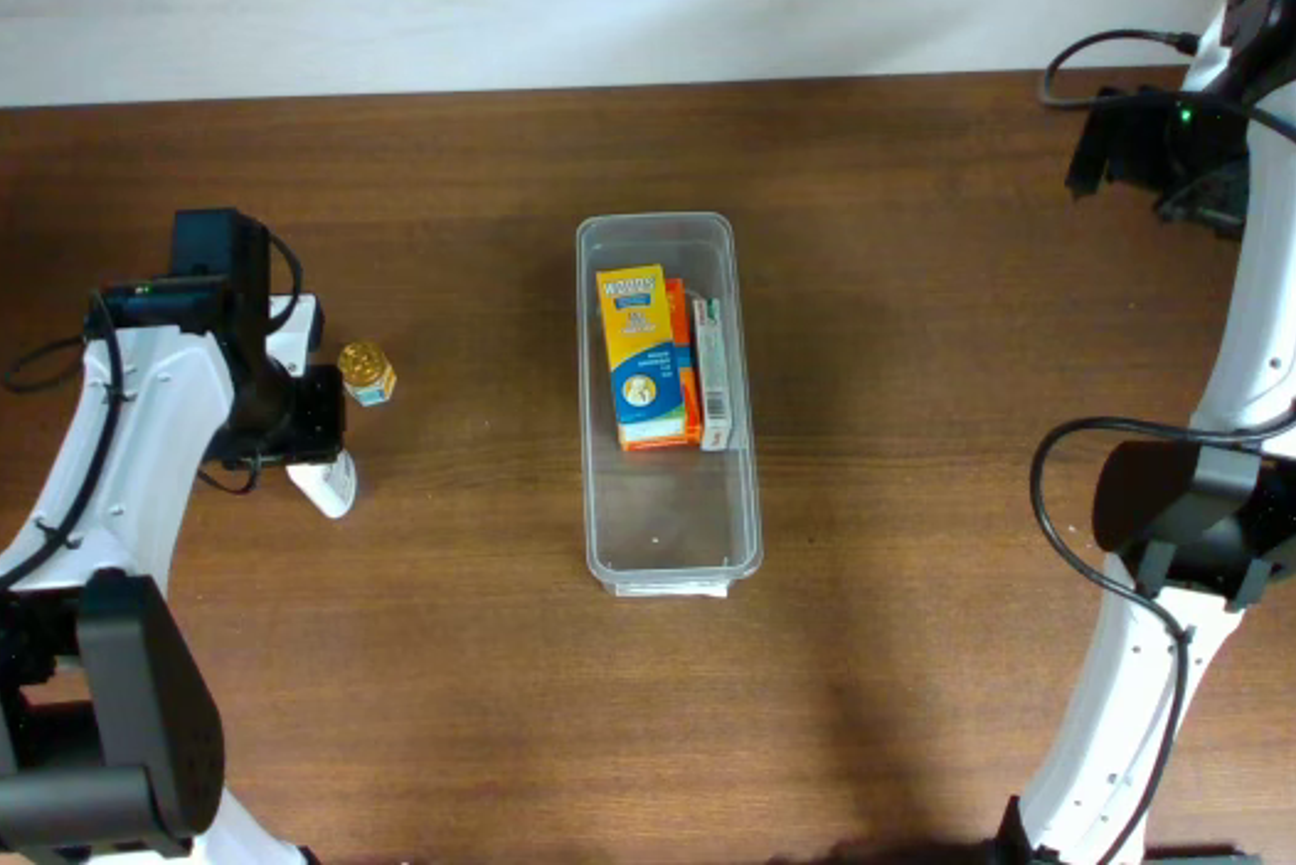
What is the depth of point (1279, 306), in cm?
53.4
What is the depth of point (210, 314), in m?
0.602
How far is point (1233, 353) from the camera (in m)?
0.563
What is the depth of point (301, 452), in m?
0.778
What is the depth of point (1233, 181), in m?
0.677
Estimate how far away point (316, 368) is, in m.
0.795
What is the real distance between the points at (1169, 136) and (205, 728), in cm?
64.4
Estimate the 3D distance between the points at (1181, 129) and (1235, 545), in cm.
25.9
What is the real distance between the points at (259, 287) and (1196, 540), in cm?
56.2
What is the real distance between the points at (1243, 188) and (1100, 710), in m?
0.338
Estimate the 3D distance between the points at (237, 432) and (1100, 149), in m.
0.593
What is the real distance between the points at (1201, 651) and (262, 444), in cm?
59.1
